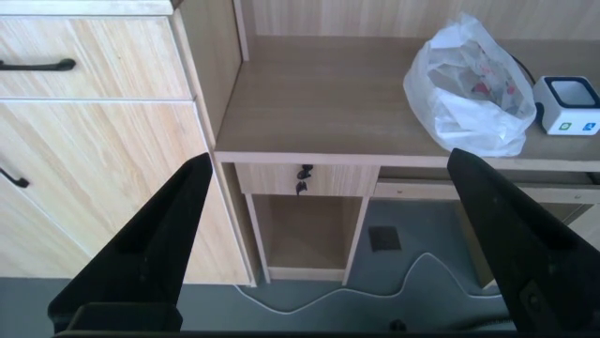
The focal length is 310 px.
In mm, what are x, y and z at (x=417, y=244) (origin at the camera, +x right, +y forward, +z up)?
(419, 1071, -241)

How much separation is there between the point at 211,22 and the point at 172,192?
1.537ft

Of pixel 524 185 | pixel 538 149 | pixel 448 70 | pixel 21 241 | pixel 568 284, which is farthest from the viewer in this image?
pixel 21 241

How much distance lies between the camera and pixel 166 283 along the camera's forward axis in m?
0.09

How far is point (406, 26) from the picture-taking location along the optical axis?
0.75 m

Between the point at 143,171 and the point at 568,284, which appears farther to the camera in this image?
the point at 143,171

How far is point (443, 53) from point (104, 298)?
2.379 feet

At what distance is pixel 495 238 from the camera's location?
9.6cm

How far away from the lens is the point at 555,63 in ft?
2.33

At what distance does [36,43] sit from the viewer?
0.39 metres

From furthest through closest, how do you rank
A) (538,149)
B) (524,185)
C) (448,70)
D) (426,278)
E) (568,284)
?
(426,278), (448,70), (524,185), (538,149), (568,284)

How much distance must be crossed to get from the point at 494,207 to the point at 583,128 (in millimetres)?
633

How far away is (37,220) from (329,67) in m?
0.74

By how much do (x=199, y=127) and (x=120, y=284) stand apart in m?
0.44

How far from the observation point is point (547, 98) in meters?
0.55

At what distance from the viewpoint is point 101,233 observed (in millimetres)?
725

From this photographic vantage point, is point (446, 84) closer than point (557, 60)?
Yes

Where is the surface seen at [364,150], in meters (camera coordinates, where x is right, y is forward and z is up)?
(0.114, 0.527, 0.043)

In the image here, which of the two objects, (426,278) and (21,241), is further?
(426,278)

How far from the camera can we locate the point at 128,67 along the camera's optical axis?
411 millimetres

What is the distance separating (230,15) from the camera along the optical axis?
1.954 ft

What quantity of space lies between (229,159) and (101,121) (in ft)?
0.67

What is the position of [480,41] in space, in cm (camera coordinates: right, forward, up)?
(37.1, 61.8, 27.2)
